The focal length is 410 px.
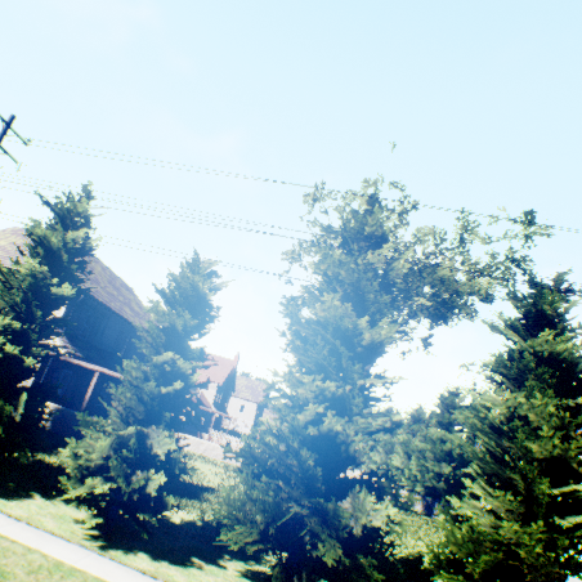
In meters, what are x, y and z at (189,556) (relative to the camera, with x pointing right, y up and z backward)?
(-3.09, -7.99, -12.16)

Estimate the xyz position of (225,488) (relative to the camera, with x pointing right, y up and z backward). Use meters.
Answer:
(-2.02, -5.95, -12.28)

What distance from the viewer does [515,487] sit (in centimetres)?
1162

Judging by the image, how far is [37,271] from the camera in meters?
13.7

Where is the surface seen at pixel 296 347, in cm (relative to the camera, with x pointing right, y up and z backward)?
(10, -164, -1211)

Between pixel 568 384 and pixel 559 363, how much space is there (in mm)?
623

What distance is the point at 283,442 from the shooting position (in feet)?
39.8

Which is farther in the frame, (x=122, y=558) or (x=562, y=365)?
(x=562, y=365)

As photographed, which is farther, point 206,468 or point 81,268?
point 206,468

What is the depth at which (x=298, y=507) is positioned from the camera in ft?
34.4

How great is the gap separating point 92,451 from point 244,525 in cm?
474

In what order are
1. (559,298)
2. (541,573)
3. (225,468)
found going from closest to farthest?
(541,573), (559,298), (225,468)

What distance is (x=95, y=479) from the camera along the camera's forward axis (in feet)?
35.5

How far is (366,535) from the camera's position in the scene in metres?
10.3

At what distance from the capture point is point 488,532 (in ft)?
35.5

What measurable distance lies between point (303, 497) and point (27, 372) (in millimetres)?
9746

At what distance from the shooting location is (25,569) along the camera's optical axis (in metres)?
7.92

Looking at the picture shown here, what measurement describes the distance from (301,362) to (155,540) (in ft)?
23.8

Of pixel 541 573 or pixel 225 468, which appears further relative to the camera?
pixel 225 468

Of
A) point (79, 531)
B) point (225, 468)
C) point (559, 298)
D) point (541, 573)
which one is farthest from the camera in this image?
point (225, 468)

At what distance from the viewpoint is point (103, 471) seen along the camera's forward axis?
1127 centimetres

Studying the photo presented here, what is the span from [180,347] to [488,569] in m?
9.95

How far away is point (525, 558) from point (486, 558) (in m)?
0.97
